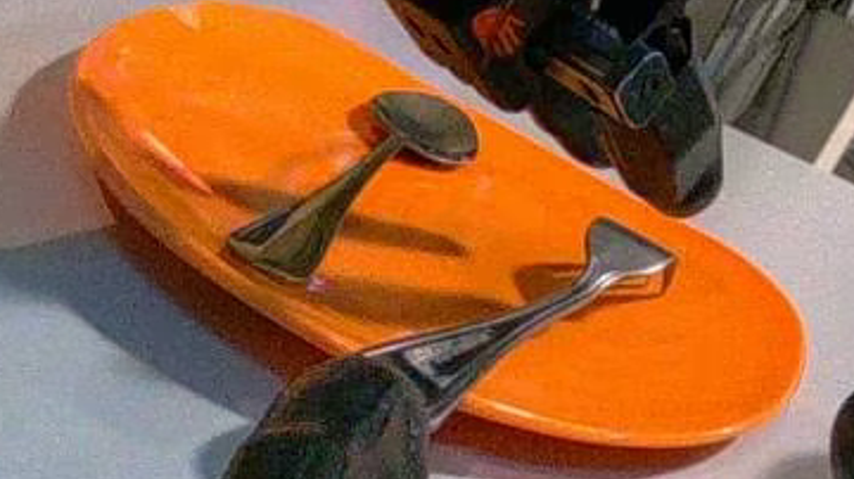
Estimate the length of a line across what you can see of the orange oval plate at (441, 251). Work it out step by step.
Actual size ≈ 19.7 cm
Opposite edges: (81, 55), (758, 424)
Apparent size = sqrt((758 - 81)^2 + (424 - 55)^2) = 771 px
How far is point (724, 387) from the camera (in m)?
0.266
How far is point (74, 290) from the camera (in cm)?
18.2
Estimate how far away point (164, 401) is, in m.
0.166
